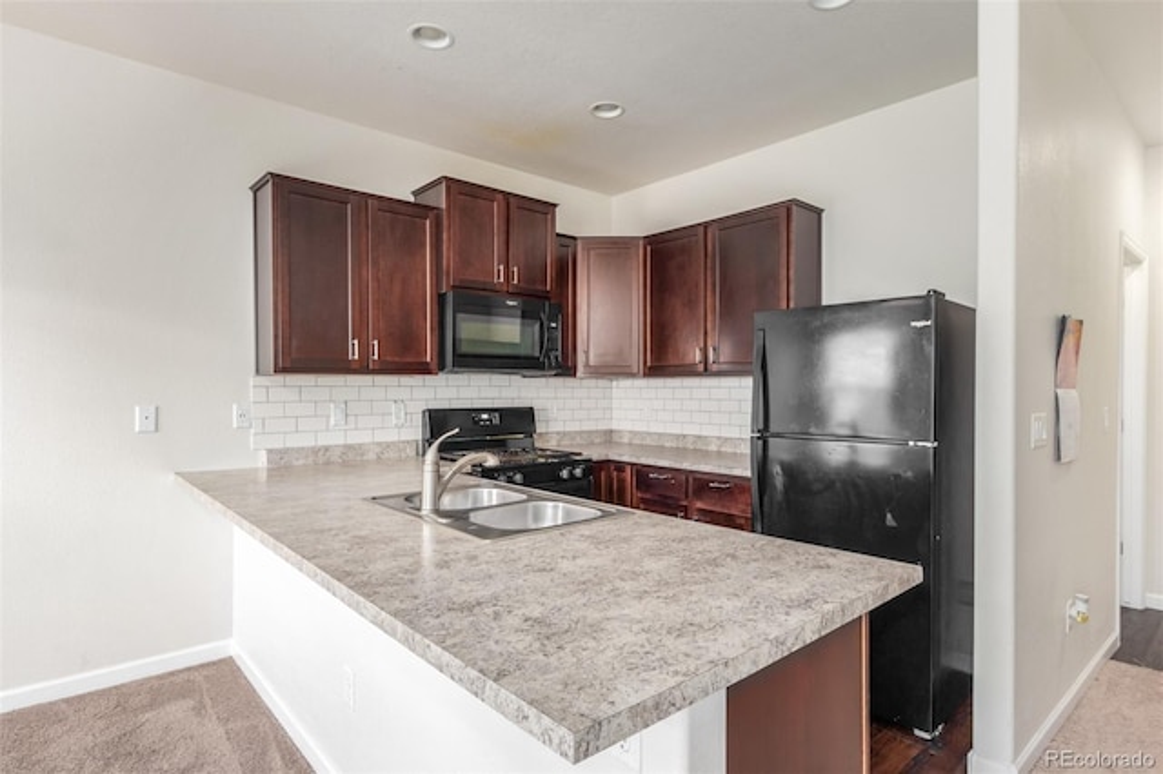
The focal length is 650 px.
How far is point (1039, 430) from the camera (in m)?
2.266
